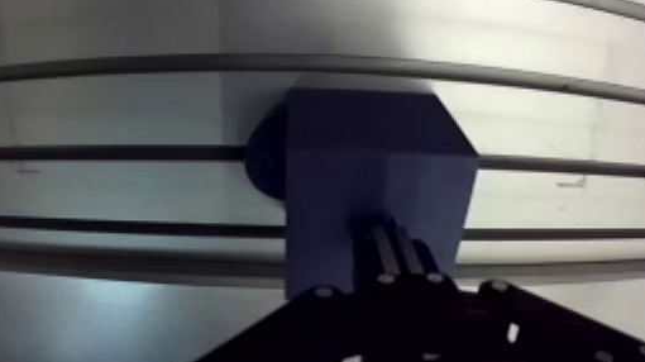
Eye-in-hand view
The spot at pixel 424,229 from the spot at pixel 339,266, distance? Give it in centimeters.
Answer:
3.9
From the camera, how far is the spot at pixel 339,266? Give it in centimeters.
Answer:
20.3
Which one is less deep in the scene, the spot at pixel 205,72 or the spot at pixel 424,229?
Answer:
spot at pixel 424,229
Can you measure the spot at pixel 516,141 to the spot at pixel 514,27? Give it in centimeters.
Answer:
6.5
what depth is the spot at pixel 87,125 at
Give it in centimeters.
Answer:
24.0
